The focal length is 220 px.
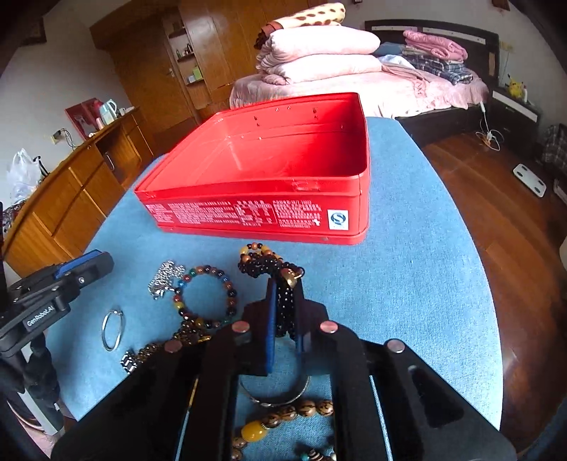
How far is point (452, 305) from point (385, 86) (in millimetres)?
1093

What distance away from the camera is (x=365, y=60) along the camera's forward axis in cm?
88.9

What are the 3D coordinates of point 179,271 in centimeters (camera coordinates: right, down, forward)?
(-10.5, 3.8, 19.8)

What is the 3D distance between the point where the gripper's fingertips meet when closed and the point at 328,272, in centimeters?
5.0

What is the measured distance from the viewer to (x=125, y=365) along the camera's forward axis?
0.132 metres

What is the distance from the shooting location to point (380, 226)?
18.2 centimetres

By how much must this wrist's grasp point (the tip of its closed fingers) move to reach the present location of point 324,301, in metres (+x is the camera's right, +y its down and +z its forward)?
(0.028, 0.013, 0.021)

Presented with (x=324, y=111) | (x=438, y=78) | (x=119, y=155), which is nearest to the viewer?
(x=324, y=111)

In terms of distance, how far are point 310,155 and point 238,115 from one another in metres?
0.160

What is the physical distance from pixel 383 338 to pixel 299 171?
21.1 centimetres

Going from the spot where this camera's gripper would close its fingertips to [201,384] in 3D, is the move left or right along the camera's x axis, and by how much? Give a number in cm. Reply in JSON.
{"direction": "left", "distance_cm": 2.4}

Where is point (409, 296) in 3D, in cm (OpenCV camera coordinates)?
(9.1, 4.6, 13.4)

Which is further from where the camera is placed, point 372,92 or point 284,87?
point 284,87

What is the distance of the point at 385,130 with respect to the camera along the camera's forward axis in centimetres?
30.5

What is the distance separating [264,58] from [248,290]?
1.321m

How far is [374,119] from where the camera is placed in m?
0.343

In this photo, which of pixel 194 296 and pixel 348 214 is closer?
pixel 348 214

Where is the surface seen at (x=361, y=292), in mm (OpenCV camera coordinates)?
(56, 43, 148)

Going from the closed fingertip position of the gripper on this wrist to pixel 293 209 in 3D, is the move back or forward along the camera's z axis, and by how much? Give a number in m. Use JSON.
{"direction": "forward", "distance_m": 0.033}

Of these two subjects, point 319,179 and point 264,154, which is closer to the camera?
point 319,179

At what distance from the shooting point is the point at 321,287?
0.520ft

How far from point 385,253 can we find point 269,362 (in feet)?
0.448

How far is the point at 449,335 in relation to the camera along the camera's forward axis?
106mm

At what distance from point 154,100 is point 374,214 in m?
4.106

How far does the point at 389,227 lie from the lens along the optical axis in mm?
179

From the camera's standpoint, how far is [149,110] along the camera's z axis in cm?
281.1

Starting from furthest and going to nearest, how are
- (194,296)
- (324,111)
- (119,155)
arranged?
(119,155) > (324,111) > (194,296)
